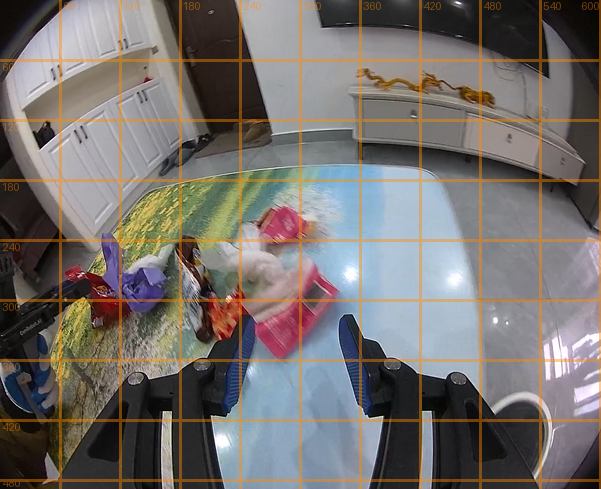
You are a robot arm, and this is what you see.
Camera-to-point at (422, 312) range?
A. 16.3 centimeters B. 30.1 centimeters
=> A
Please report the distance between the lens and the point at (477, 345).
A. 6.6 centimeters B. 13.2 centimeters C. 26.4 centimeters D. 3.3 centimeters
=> B
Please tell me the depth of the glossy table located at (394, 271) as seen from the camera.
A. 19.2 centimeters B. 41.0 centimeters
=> A
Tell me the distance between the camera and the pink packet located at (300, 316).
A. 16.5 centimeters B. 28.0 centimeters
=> A
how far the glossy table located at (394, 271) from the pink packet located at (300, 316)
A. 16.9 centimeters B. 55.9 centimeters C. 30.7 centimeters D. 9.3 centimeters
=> D
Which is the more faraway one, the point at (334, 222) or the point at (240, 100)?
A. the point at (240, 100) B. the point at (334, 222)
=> A
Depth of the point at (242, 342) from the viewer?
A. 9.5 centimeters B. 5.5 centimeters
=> A
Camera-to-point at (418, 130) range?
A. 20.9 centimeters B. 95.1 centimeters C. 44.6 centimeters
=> B
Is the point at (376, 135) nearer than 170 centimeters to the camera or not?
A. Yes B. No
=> A
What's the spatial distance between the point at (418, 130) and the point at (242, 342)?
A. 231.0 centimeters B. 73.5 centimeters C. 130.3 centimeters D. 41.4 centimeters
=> C
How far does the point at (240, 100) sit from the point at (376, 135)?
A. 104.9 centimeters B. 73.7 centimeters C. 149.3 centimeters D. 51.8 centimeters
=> C
